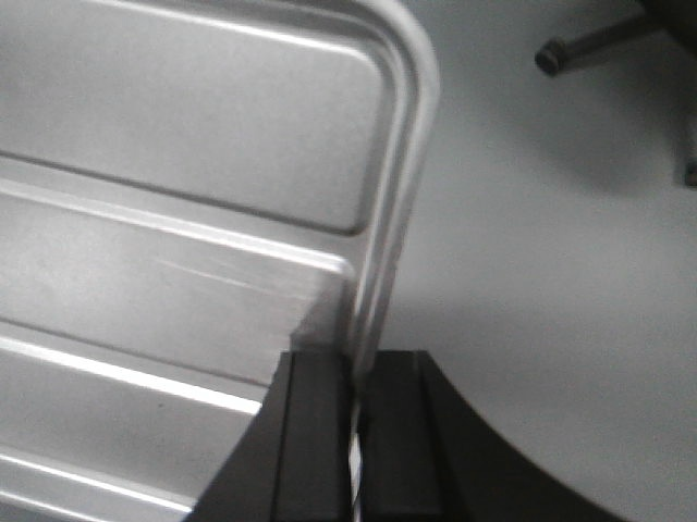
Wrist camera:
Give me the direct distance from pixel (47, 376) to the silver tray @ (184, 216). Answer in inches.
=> ~2.4 inches
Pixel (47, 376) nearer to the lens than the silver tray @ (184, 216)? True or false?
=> false
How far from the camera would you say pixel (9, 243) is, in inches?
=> It's roughly 5.0 inches from the lens.
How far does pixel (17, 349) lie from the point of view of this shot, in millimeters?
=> I'd say 137 millimeters.
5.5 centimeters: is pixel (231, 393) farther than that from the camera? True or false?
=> true
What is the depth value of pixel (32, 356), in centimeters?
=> Its depth is about 13.7 centimeters.
